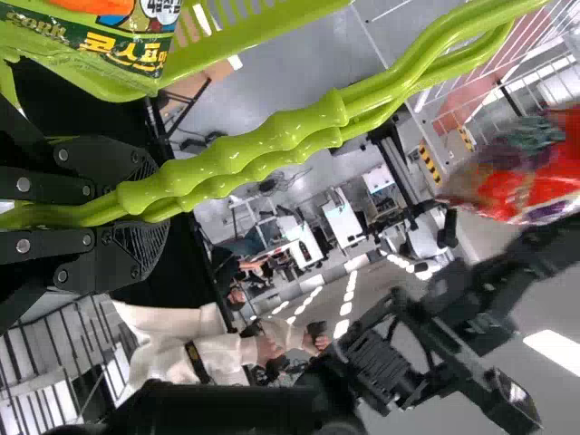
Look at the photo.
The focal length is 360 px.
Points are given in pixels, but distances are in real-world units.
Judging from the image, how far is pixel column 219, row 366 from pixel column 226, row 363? approximately 2.3 cm
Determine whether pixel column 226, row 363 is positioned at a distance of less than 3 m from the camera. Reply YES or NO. YES
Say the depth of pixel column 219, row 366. approximately 121.4 cm
